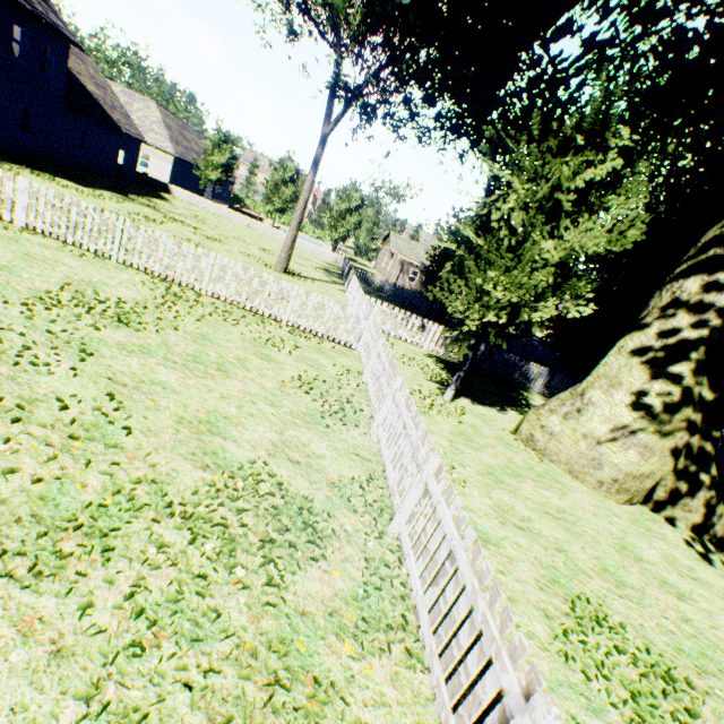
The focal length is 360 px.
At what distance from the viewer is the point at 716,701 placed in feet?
14.5

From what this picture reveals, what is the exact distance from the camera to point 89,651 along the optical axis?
8.38 feet

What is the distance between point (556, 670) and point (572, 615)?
109 centimetres

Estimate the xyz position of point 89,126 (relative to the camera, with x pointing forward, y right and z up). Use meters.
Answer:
(25.06, -18.84, 16.33)

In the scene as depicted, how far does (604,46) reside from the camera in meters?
12.9

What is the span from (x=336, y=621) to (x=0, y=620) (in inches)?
100

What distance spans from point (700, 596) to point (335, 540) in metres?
7.05

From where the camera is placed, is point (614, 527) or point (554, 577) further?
point (614, 527)

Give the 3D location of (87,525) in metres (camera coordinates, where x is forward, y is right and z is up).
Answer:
(3.34, -2.53, -1.51)

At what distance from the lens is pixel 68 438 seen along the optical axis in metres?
4.14

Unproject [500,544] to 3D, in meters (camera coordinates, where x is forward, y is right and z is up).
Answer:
(5.54, 2.12, -2.80)

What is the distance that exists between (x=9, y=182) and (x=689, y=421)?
710 inches

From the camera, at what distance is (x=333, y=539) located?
4.34 metres

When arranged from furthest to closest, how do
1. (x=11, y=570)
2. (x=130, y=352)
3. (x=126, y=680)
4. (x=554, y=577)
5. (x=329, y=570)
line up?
(x=130, y=352) > (x=554, y=577) > (x=329, y=570) > (x=11, y=570) > (x=126, y=680)

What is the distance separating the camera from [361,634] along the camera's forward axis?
11.3 feet

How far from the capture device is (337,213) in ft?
127

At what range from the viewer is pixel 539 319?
8258mm

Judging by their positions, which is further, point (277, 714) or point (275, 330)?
point (275, 330)

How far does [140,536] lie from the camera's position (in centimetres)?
344

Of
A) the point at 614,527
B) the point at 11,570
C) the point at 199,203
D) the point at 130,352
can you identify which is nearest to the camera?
the point at 11,570

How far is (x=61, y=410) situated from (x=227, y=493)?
92.1 inches

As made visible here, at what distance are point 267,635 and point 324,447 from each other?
308 centimetres

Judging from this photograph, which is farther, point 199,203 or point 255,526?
point 199,203
